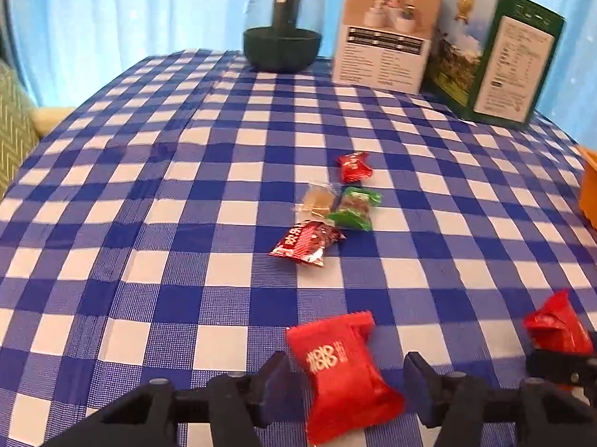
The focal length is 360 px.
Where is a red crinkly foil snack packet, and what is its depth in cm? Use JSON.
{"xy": [346, 381], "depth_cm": 14.3}
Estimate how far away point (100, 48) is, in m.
0.673
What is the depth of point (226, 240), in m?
0.223
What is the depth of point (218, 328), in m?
0.180
